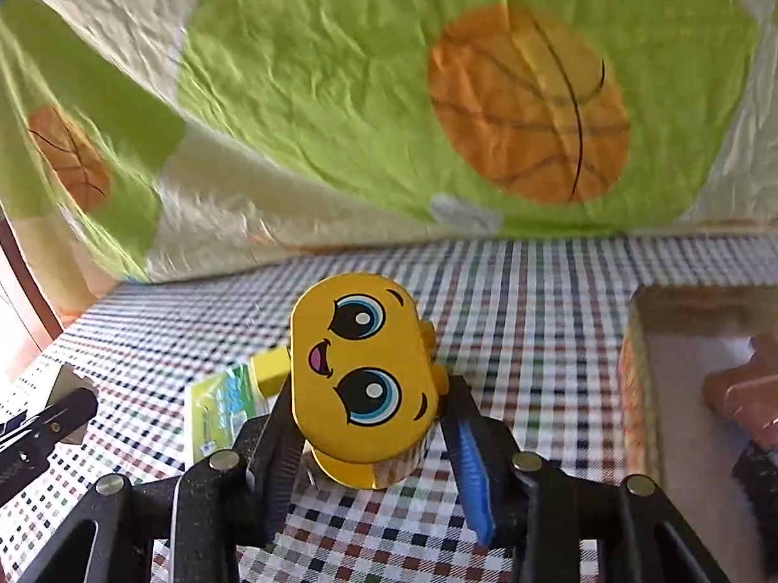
Operator: 0.018 metres: is the yellow face block near x=366, y=396 wider than that?
Robot: Yes.
Operator: Give the 3D distance separating the checked cloth near x=369, y=581 and the yellow face block near x=366, y=396. Roughly is fine.
Robot: The distance is about 0.11 metres.
Operator: Please tell me the depth of the checked cloth near x=369, y=581 as seen from the camera. Roughly is fine.
Robot: Depth: 0.13 metres.
Operator: Find the depth of the yellow face block near x=366, y=396. Roughly is fine.
Robot: 0.10 metres, roughly.
